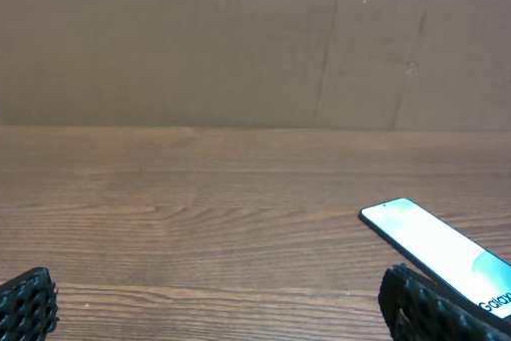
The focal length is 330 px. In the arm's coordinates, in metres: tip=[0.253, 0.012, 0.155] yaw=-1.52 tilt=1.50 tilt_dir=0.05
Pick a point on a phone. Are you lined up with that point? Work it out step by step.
Phone: pixel (454, 260)
Spot straight below the gripper: below the picture
Gap right in the picture ≈ 0.240 m
Gap up in the picture ≈ 0.163 m
Picture right, in the arm's axes = (cos(yaw), sin(yaw)) = (cos(-1.52), sin(-1.52)) = (0.051, -0.999)
Picture up, in the arm's axes = (-sin(yaw), cos(yaw)) = (0.999, 0.051)
Move = gap right × picture right + gap up × picture up = 0.240 × (0.051, -0.999) + 0.163 × (0.999, 0.051) = (0.175, -0.231) m
Target = tip + move = (0.253, 0.012) + (0.175, -0.231) = (0.428, -0.219) m
Length of the move = √(0.175² + (-0.231)²) = 0.290 m
Lined up (within 0.02 m)? 0.290 ≥ 0.02, so no
